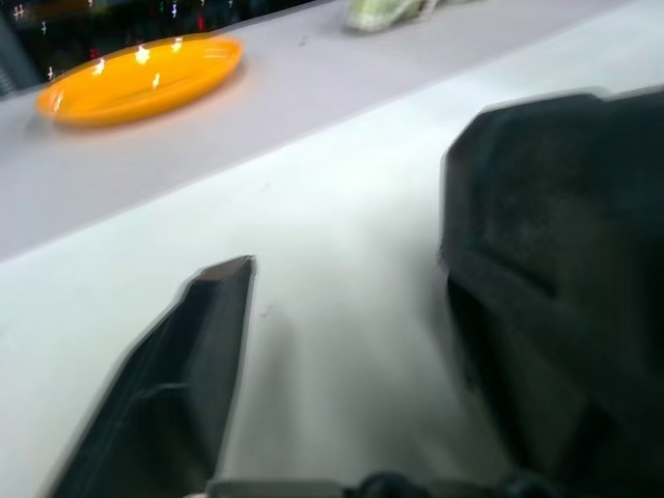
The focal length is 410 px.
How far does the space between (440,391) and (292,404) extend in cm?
4.3

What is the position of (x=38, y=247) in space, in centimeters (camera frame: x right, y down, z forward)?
(-15.7, -0.2, 22.1)

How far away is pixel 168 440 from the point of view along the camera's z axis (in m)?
0.066

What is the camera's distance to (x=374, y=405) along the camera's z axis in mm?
116

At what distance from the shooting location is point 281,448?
0.363 ft

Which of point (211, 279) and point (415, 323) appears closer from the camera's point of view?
point (211, 279)

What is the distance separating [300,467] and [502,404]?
56 millimetres

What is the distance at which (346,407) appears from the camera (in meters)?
0.117

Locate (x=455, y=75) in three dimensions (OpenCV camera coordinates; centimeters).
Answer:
(8.7, -12.2, 28.2)

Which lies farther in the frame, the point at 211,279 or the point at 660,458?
the point at 211,279

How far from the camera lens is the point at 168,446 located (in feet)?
0.216

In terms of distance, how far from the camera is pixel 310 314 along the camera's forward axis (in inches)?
5.67

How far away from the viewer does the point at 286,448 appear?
11.1 centimetres

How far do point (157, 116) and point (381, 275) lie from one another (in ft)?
0.944

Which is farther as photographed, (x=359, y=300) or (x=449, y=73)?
(x=449, y=73)

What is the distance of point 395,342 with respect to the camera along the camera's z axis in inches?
5.08

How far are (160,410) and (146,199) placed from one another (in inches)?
7.82

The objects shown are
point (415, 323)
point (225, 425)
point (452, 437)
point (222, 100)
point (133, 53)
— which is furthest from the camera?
point (133, 53)

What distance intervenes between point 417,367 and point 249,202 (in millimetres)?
125

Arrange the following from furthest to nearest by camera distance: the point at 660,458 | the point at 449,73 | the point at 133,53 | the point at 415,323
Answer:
the point at 133,53
the point at 449,73
the point at 415,323
the point at 660,458

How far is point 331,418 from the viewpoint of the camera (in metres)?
0.115

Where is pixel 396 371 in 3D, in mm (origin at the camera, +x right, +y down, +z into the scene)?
(20, 36, 122)
